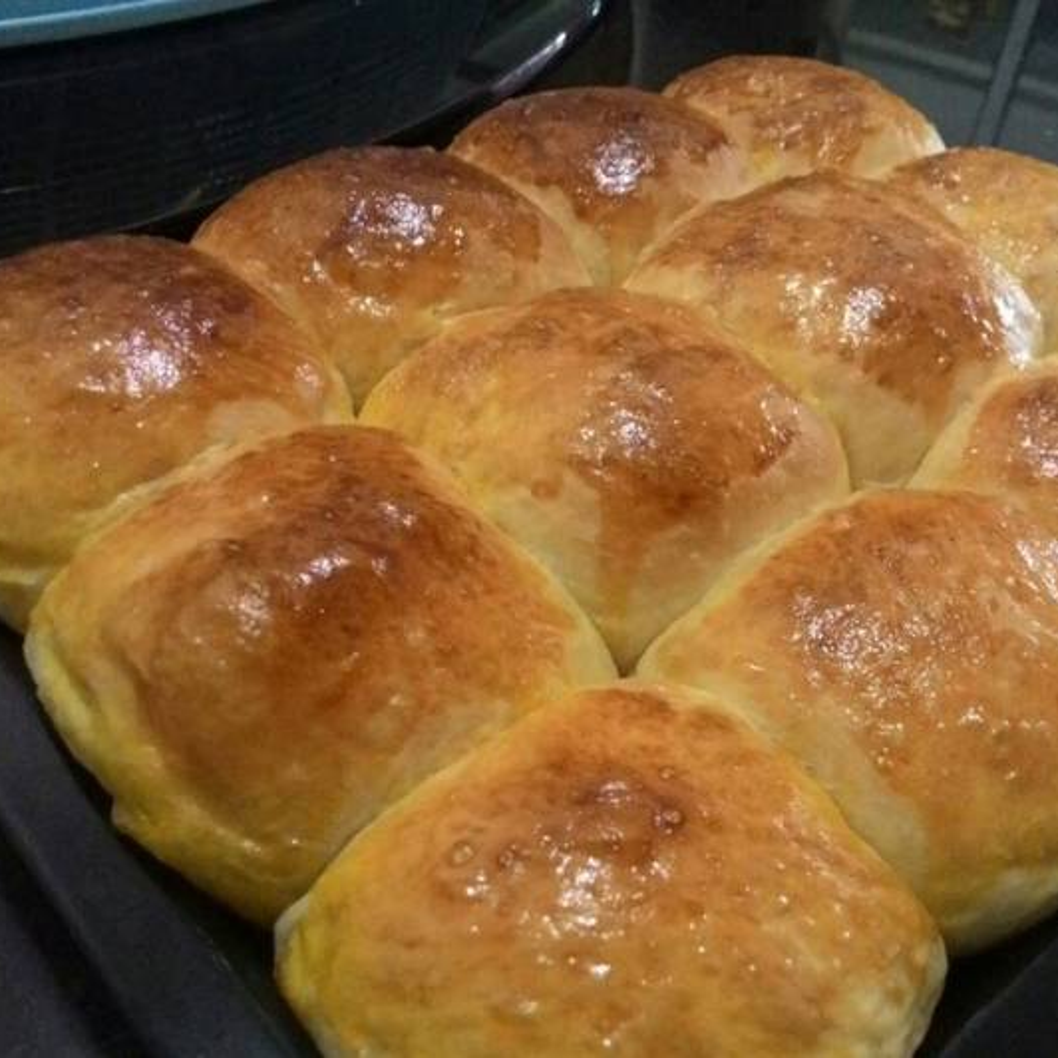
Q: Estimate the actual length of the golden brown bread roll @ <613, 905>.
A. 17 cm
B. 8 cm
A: B
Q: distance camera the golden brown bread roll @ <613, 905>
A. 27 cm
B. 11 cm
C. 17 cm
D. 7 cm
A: A
